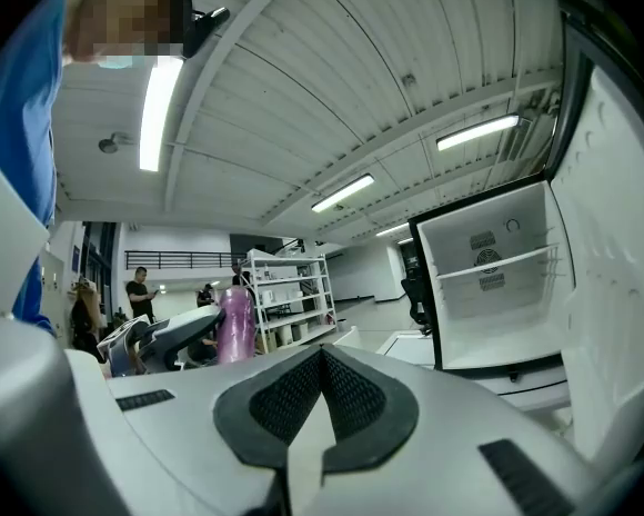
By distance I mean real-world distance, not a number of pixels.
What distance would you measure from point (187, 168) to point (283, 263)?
2.44 meters

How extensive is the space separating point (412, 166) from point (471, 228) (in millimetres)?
2871

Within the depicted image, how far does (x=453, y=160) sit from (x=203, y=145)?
4002 mm

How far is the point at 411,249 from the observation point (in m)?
5.13

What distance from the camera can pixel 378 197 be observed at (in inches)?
141.52

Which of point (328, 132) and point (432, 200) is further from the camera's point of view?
point (432, 200)

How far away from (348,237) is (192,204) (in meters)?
4.61

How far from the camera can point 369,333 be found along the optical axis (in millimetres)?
3327

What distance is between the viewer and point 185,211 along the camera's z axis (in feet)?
8.12

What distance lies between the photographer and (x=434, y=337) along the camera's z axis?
1.248 ft

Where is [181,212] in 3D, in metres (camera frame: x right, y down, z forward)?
(-2.488, -0.807, 2.406)

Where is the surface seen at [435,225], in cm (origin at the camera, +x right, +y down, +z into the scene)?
(31.8, -9.3, 41.1)

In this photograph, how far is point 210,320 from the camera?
157 millimetres

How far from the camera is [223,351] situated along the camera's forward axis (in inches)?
5.95

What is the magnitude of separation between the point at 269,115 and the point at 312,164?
98.6cm

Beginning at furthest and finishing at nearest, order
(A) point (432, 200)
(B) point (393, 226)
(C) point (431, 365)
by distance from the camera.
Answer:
1. (B) point (393, 226)
2. (A) point (432, 200)
3. (C) point (431, 365)

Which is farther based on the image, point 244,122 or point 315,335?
point 315,335

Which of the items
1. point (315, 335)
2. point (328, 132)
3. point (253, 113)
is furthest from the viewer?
point (315, 335)

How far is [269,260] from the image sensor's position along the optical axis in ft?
9.99

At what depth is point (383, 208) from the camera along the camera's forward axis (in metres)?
3.89

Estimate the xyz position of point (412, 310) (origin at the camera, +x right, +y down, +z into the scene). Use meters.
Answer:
(1.360, 0.790, 2.264)

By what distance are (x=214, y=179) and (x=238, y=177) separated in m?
0.35

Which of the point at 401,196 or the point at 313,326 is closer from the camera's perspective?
the point at 401,196
